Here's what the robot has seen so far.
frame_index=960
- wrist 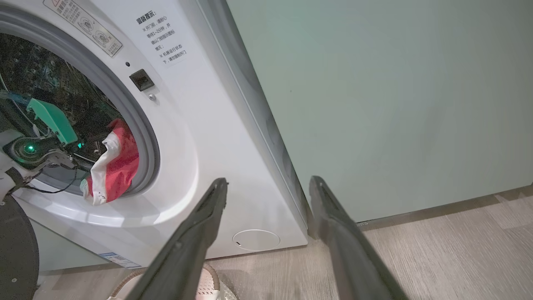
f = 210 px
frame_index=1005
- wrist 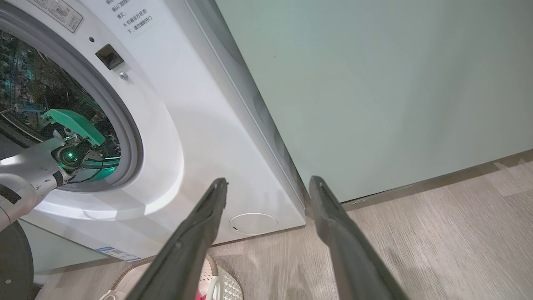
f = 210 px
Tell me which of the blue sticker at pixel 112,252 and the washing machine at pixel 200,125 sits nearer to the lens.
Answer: the washing machine
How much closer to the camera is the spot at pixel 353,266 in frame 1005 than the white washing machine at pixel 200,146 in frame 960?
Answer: 236mm
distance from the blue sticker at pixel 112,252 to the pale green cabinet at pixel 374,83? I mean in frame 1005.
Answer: ~777mm
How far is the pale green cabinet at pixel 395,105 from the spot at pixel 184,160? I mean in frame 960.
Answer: ~322mm
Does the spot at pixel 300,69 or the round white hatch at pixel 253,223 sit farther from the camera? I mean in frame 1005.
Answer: the round white hatch at pixel 253,223
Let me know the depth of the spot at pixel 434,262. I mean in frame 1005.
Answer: ~368mm
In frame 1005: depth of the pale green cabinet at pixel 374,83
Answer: ~245mm
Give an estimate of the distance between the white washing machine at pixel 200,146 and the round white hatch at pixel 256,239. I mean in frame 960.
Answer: ~289mm
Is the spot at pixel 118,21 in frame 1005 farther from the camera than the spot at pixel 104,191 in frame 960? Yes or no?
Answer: no
